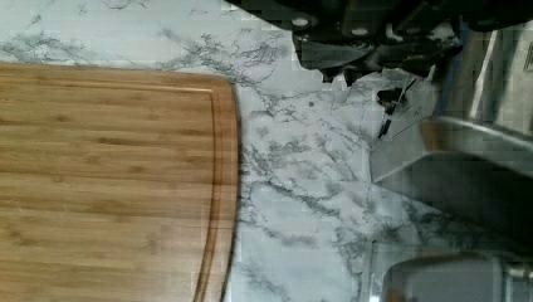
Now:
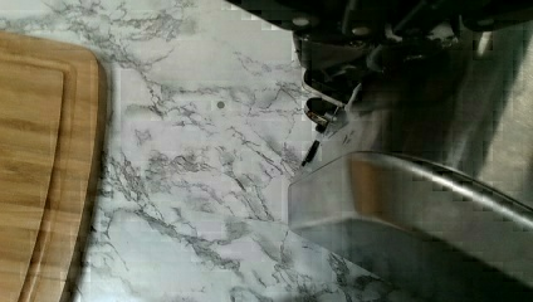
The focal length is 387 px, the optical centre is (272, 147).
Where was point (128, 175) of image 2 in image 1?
[257, 159]
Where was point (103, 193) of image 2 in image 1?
[243, 172]
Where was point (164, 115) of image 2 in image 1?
[274, 115]
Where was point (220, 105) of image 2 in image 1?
[311, 104]
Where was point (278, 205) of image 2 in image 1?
[360, 170]
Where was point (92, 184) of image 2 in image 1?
[237, 166]
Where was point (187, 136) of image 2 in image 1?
[292, 128]
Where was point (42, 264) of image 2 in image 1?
[217, 220]
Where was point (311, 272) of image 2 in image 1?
[389, 214]
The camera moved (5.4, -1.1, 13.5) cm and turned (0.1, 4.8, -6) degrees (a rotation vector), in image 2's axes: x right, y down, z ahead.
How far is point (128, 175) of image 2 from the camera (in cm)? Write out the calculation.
In image 1: (257, 159)
Lens distortion: small
With the camera's turn undone = (257, 159) rotated by (-0.1, -4.8, 6) degrees = (223, 156)
Parallax in x = 223 - 128 = 95 px
Pixels from centre = 223 - 272 = -49 px
Depth = (focal length * move right - pixels from centre * move ahead) / parallax = (387 * 5.4 - (-49) * 13.5) / 95 = (2089.8 - (-661.5)) / 95 = 2751.3 / 95 = 29.0 cm
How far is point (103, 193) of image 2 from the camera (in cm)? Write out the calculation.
In image 1: (243, 172)
Lens distortion: small
With the camera's turn undone = (243, 172) rotated by (-0.1, -4.8, 6) degrees = (208, 168)
Parallax in x = 208 - 103 = 105 px
Pixels from centre = 208 - 272 = -64 px
Depth = (focal length * move right - pixels from centre * move ahead) / parallax = (387 * 5.4 - (-64) * 13.5) / 105 = (2089.8 - (-864)) / 105 = 2953.8 / 105 = 28.1 cm
